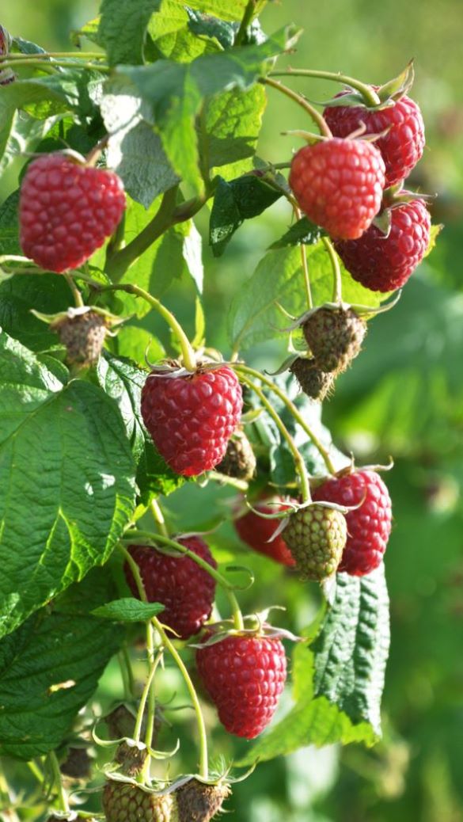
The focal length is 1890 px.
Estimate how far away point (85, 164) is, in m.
0.383
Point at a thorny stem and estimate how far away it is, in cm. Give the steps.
Position in the image: (178, 663)
Opposite edges: (120, 542), (207, 774)
Size in the image = √((207 - 120)² + (774 - 542)²) = 248 px
Physical size ≈ 5.6 cm
Distance from the camera = focal length × physical size / size in the image = 1890 × 5.6 / 248 = 42.7 cm
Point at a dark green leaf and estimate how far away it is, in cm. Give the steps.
Position in the image: (193, 90)
Opposite edges: (157, 125), (291, 28)
Size in the image = √((291 - 157)² + (125 - 28)²) = 165 px
Physical size ≈ 3.2 cm
Distance from the camera = focal length × physical size / size in the image = 1890 × 3.2 / 165 = 36.7 cm
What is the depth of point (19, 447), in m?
0.405
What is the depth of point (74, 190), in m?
0.380
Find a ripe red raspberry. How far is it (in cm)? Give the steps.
Position in the image: (67, 211)
Opposite edges: (43, 267), (85, 165)
Size in the image = √((85 - 43)² + (267 - 165)²) = 110 px
Physical size ≈ 2.2 cm
Distance from the camera = focal length × physical size / size in the image = 1890 × 2.2 / 110 = 37.8 cm
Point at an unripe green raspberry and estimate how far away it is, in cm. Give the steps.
Position in the image: (316, 540)
Opposite edges: (315, 579), (316, 504)
Size in the image = √((316 - 315)² + (579 - 504)²) = 75 px
Physical size ≈ 1.7 cm
Distance from the camera = focal length × physical size / size in the image = 1890 × 1.7 / 75 = 42.8 cm
